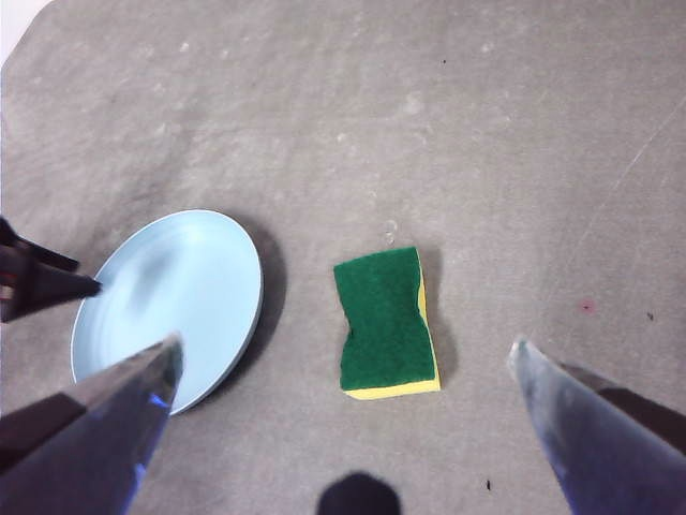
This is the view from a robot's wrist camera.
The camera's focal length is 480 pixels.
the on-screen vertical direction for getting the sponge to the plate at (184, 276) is up
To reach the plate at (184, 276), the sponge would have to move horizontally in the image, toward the left.
